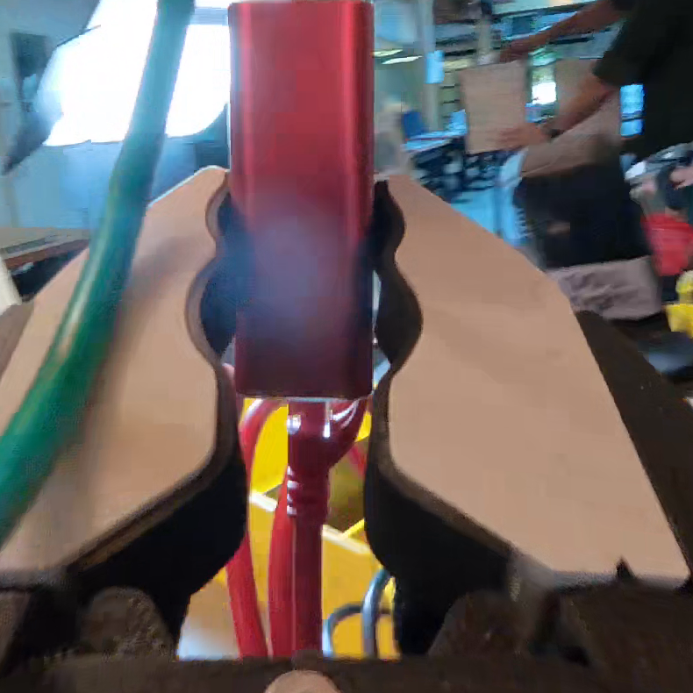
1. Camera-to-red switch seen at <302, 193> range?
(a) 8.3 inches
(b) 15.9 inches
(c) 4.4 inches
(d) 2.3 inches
(c) 4.4 inches
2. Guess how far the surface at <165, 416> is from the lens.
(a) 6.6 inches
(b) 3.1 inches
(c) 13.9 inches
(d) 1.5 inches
(b) 3.1 inches
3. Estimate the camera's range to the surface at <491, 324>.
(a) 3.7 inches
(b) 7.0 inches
(a) 3.7 inches
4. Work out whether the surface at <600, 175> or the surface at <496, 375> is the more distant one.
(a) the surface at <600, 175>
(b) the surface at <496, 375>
(a) the surface at <600, 175>
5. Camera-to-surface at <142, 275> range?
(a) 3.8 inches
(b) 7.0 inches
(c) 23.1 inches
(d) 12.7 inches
(a) 3.8 inches
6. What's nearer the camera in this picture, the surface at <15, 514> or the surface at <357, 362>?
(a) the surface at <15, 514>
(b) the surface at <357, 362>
(a) the surface at <15, 514>
